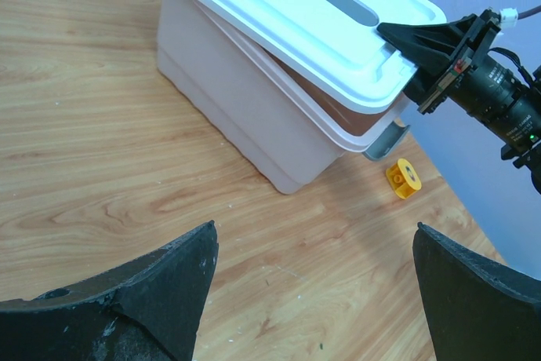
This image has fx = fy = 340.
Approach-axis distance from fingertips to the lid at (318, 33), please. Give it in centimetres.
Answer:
Approx. 22.9 centimetres.
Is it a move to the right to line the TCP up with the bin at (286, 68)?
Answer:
No
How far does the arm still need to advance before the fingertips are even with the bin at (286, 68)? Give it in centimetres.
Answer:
Around 21.7 centimetres forward.
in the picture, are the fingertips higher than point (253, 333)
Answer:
Yes.
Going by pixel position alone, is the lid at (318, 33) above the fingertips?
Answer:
Yes.
